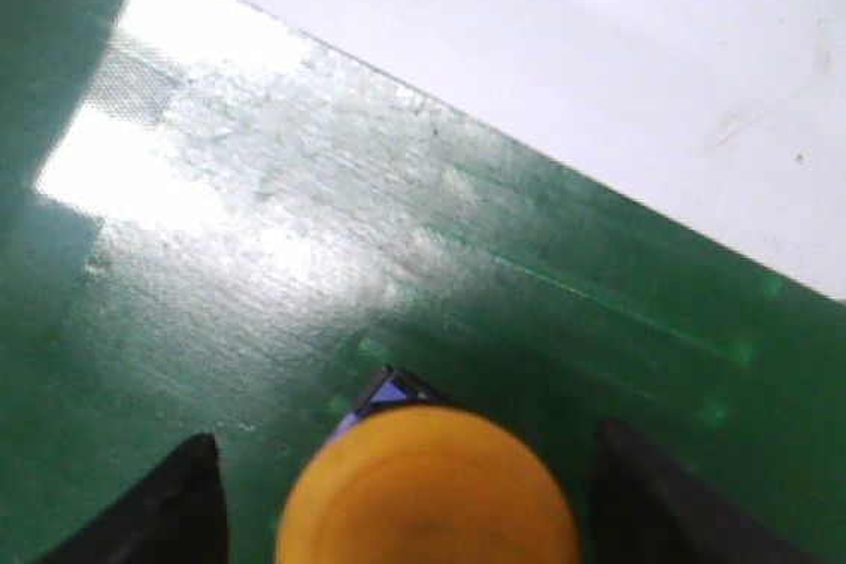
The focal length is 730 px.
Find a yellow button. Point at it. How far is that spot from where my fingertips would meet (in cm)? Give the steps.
Where the fingertips would meet: pixel (420, 486), depth ≈ 11.7 cm
Yellow button: pixel (427, 543), depth ≈ 9.7 cm
Ahead = object depth − fingertip depth = 9.7 − 11.7 = -2.0 cm
Right of the fingertips ≈ 0.0 cm
Down from the fingertips ≈ 0.2 cm
Total distance = √(ahead² + right² + down²) = √((-2.0)² + 0.0² + 0.2²) = 2.0 cm
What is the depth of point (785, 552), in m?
0.077
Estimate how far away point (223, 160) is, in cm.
16.6
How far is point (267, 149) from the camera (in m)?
0.166
